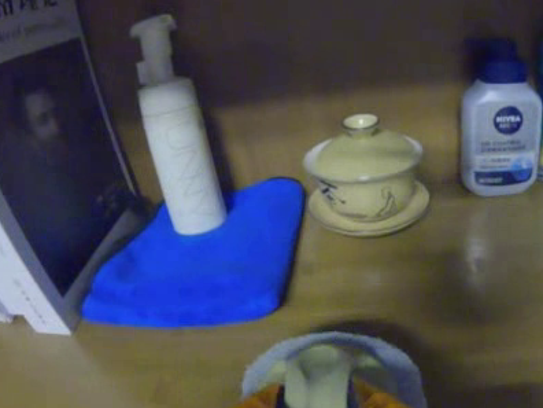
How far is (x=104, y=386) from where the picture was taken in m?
0.22

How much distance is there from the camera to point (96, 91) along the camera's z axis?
0.34m

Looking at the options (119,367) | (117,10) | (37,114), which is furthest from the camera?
(117,10)

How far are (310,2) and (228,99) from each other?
0.11 meters

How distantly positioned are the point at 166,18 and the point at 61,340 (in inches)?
10.61

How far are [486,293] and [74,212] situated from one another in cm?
27.9

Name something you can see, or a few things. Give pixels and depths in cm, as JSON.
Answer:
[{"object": "pump bottle", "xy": [177, 131], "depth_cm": 30.9}, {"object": "blue cloth", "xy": [207, 268], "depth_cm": 27.3}, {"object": "lidded cup", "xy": [365, 176], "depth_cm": 27.4}]

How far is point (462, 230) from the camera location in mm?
288

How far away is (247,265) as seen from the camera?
10.56 inches

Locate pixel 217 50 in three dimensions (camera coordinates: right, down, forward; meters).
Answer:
(-0.044, -0.134, 0.317)

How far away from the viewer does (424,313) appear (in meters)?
0.23

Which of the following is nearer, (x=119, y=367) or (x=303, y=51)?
(x=119, y=367)

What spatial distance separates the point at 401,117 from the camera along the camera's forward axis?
12.85 inches

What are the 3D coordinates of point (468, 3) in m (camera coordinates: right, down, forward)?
(0.139, -0.171, 0.269)

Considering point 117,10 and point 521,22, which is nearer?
point 521,22

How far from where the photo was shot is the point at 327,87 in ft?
1.06

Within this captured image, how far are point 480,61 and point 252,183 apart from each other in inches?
8.44

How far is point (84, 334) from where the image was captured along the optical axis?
0.26 m
